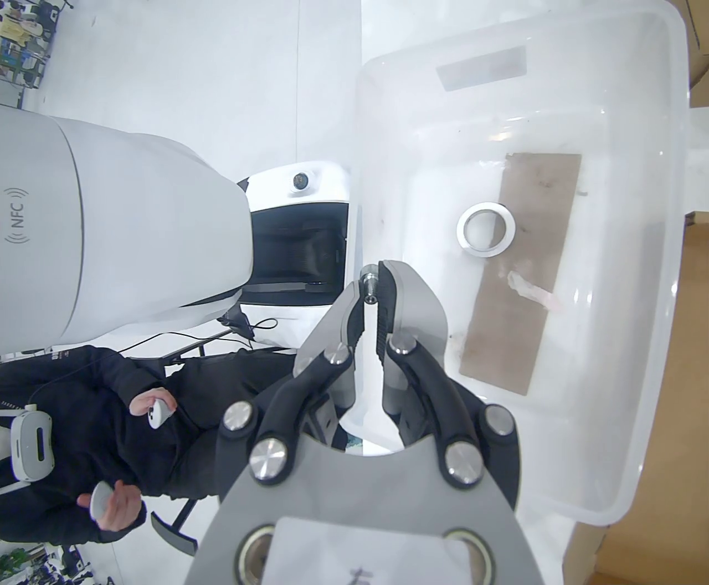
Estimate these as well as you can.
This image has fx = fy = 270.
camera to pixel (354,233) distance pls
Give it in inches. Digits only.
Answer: 8.1
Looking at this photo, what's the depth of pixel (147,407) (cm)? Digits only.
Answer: 63.1
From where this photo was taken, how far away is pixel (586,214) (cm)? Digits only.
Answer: 21.5
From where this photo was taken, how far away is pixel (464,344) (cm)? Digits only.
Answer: 26.2
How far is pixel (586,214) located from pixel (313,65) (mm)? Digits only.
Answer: 1372
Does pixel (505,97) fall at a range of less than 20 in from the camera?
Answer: Yes.
